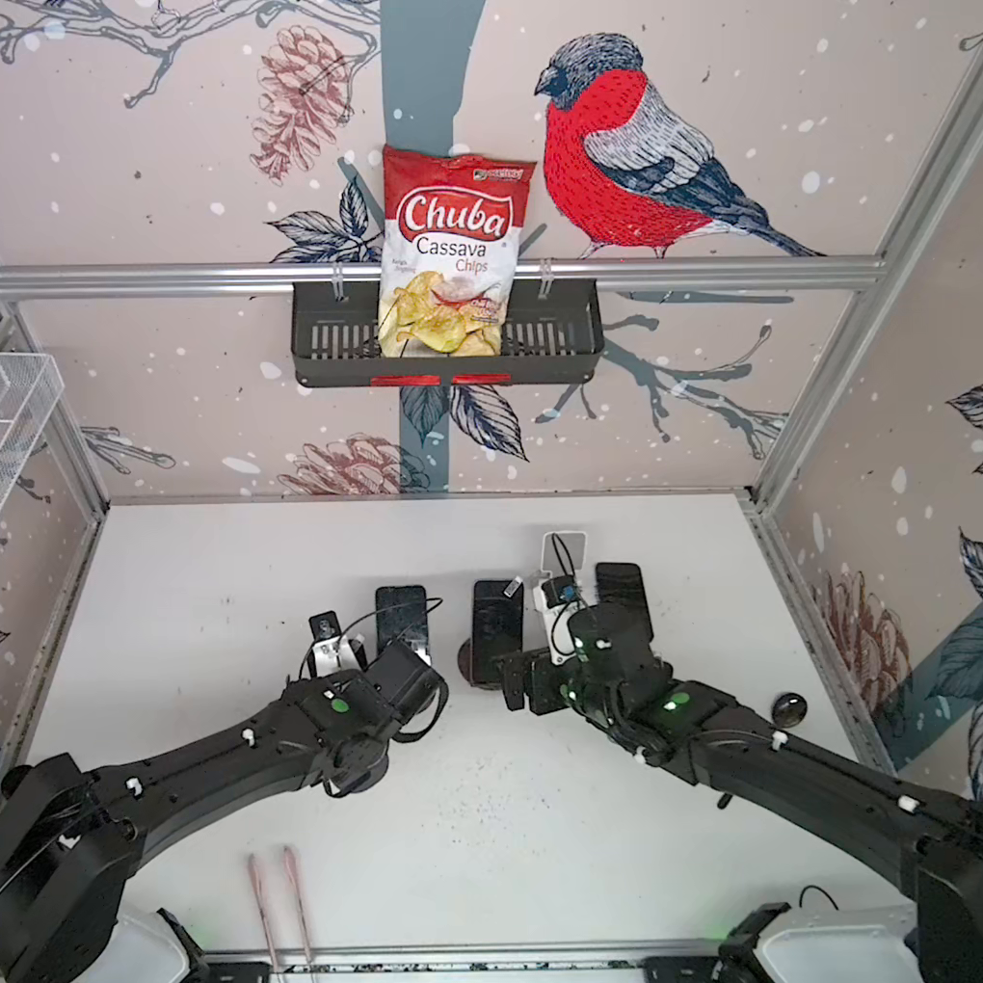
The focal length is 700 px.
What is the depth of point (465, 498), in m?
1.275
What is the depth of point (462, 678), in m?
1.004
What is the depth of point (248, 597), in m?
1.102
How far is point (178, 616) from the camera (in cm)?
108.2
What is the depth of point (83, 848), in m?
0.419
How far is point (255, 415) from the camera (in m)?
1.163
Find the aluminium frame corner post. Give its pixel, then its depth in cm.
(66, 425), 114.4 cm
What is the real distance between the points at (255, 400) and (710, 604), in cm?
78.9
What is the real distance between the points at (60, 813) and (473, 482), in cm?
92.5
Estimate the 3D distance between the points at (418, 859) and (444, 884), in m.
0.041
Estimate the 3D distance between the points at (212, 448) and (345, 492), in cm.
24.4
